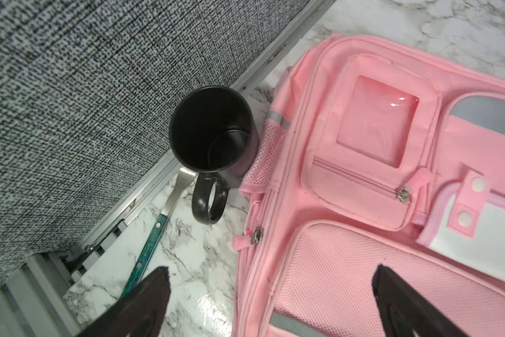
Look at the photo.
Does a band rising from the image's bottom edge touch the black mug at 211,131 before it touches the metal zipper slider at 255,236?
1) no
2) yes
1) no
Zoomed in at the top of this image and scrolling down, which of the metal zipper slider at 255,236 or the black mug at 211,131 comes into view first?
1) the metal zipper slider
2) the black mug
2) the black mug
